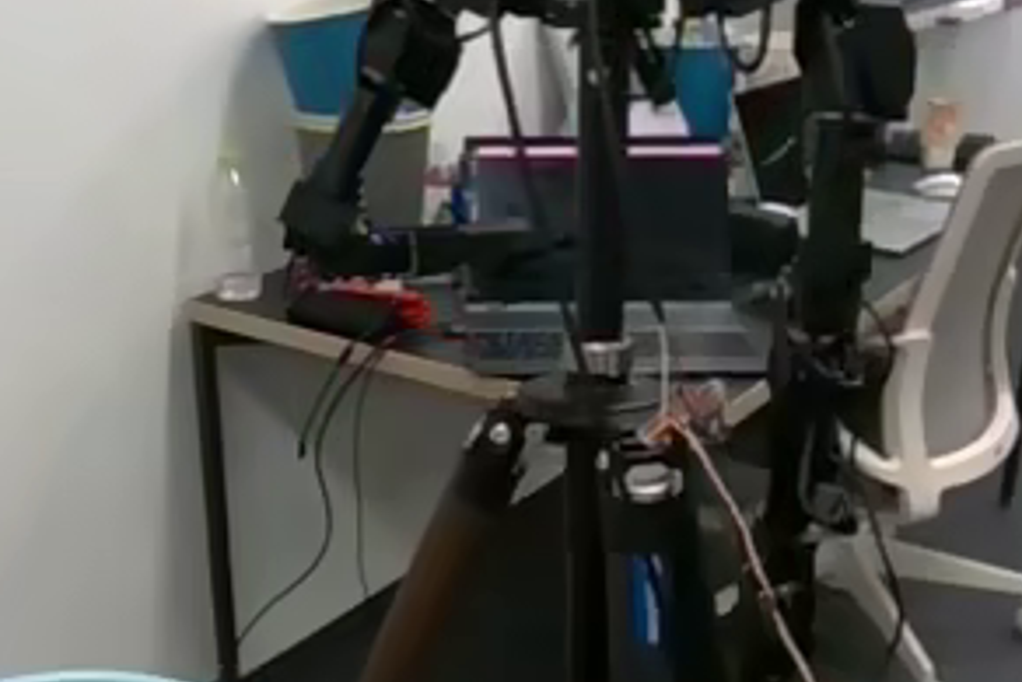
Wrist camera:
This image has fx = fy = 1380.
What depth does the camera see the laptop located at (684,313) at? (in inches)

71.4

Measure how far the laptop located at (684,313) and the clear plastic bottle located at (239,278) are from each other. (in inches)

25.2

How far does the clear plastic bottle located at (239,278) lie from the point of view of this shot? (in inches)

78.6

